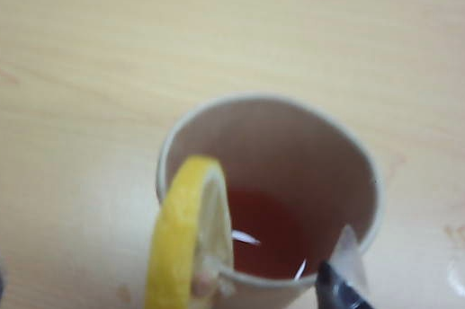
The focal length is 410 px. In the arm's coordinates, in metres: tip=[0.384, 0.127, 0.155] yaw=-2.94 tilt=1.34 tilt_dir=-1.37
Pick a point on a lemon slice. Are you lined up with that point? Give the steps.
Lemon slice: at (185, 242)
Going straight down, the gripper lands at: (155, 276)
Error right in the image ≈ 0.007 m
Error up in the image ≈ 0.003 m
Image right, in the arm's axes = (cos(yaw), sin(yaw)) = (cos(-2.94), sin(-2.94)) = (-0.980, -0.200)
Image up, in the arm's axes = (-sin(yaw), cos(yaw)) = (0.200, -0.980)
Move = error right * image right + error up * image up = 0.007 * (-0.980, -0.200) + 0.003 * (0.200, -0.980) = (-0.006, -0.004) m
Target = tip + move = (0.384, 0.127) + (-0.006, -0.004) = (0.378, 0.123) m
Length of the move = sqrt((-0.006)^2 + (-0.004)^2) = 0.007 m
Lined up (within 0.02 m)? 0.007 < 0.02, so yes
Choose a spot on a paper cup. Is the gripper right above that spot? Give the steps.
Paper cup: at (270, 190)
Going straight down, the gripper lands at: (155, 276)
Error right in the image ≈ 0.043 m
Error up in the image ≈ 0.072 m
Image right, in the arm's axes = (cos(yaw), sin(yaw)) = (cos(-2.94), sin(-2.94)) = (-0.980, -0.200)
Image up, in the arm's axes = (-sin(yaw), cos(yaw)) = (0.200, -0.980)
Move = error right * image right + error up * image up = 0.043 * (-0.980, -0.200) + 0.072 * (0.200, -0.980) = (-0.028, -0.079) m
Target = tip + move = (0.384, 0.127) + (-0.028, -0.079) = (0.356, 0.048) m
Length of the move = sqrt((-0.028)^2 + (-0.079)^2) = 0.084 m
Lined up (within 0.02 m)? 0.084 >= 0.02, so no
